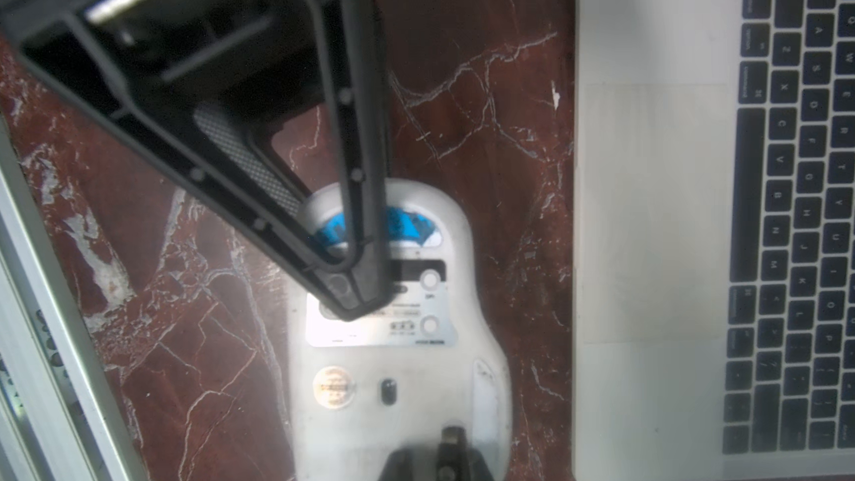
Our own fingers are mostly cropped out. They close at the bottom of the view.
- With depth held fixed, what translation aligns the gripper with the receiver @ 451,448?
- 0.5 cm to the right, then 0.7 cm up
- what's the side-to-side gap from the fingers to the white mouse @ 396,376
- 1.1 cm to the left
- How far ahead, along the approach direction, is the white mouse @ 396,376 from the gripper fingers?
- 0.9 cm
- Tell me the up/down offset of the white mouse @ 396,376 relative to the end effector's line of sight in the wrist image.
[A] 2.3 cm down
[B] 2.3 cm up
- [B] 2.3 cm up
